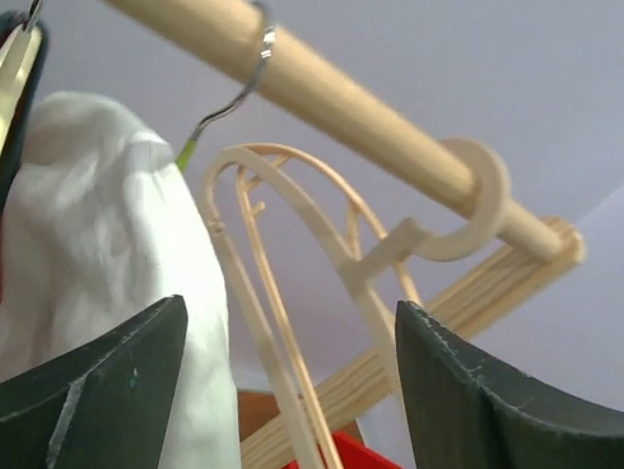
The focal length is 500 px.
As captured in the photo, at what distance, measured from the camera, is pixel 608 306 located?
810 mm

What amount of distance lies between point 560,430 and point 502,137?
688mm

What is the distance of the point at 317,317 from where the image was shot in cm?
84.8

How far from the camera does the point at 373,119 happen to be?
229 millimetres

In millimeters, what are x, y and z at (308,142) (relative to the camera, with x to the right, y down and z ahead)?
(-4, -103, 551)

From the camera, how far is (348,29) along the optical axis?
509 mm

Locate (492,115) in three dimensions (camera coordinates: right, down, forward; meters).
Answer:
(0.238, -0.157, 0.649)

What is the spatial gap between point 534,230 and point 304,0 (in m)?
0.304

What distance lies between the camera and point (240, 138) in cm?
51.9

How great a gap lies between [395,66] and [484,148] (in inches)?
11.69

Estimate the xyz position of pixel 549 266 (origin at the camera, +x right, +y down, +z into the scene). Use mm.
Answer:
(188, 26, 389)

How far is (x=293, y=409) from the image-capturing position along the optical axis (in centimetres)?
35.5

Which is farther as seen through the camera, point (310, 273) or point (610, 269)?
point (610, 269)

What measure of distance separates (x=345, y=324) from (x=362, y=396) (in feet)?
1.349

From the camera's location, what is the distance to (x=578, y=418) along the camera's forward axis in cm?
6.6

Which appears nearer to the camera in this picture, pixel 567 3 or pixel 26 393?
pixel 26 393

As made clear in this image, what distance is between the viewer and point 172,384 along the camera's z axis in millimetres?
134

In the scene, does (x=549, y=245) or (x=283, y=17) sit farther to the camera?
(x=283, y=17)

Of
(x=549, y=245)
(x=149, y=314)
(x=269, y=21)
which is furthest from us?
(x=549, y=245)

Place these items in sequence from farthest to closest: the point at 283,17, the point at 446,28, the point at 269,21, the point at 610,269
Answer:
the point at 610,269, the point at 446,28, the point at 283,17, the point at 269,21

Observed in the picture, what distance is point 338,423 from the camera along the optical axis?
50.2cm

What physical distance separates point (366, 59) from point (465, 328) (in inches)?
11.94

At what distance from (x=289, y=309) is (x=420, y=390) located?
0.694m
